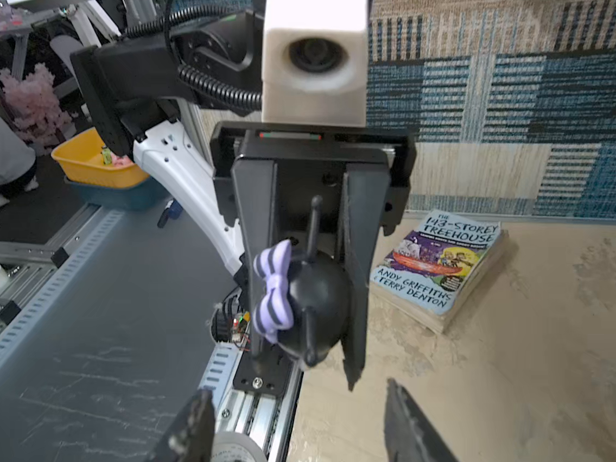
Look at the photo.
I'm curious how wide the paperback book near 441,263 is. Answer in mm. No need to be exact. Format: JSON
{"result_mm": 129}
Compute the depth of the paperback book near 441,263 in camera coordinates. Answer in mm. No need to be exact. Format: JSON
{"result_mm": 551}
